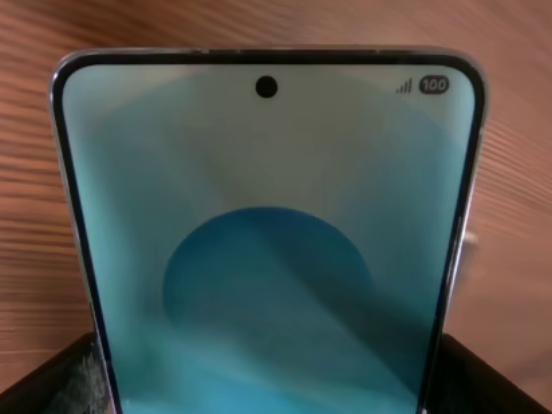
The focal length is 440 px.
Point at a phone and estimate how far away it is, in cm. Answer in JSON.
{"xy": [267, 166], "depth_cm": 7.2}
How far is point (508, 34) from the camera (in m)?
0.143
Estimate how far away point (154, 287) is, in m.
0.081
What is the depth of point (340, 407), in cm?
9.4
